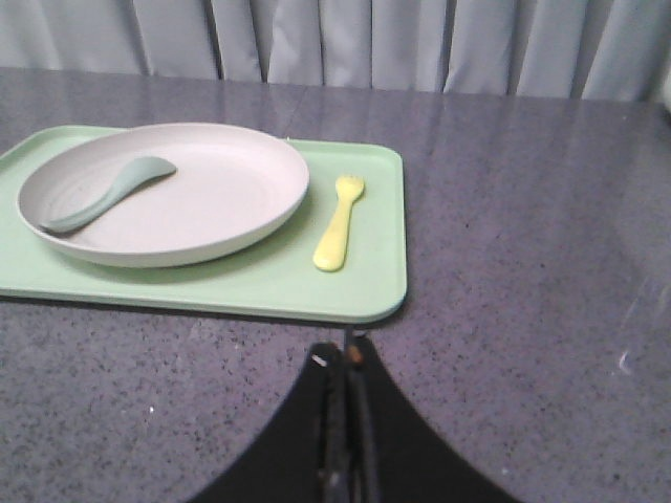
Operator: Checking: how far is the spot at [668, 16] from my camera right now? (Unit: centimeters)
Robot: Approx. 65.0 cm
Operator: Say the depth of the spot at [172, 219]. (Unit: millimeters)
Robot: Approx. 418 mm
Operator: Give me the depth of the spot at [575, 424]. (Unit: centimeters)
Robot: Approx. 27.0 cm
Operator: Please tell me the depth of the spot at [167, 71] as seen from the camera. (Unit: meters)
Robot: Approx. 0.759 m
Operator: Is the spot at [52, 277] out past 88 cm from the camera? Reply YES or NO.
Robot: NO
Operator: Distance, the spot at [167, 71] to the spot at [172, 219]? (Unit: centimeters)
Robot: Approx. 42.6 cm
